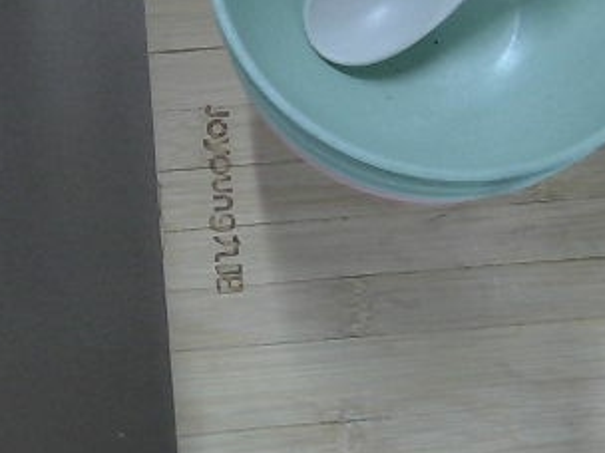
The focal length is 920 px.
Query: Would you say point (267, 161) or point (426, 130) is farther from the camera?
Result: Measured from the camera, the farther of point (267, 161) and point (426, 130) is point (267, 161).
Query: Guess how far point (20, 32) is from the lens. In centimetres, please.
Result: Relative to the camera, point (20, 32) sits at a depth of 35.4cm.
Query: Find the depth of point (536, 187). In centimetres, please.
Result: Point (536, 187) appears at a camera distance of 34.2cm.
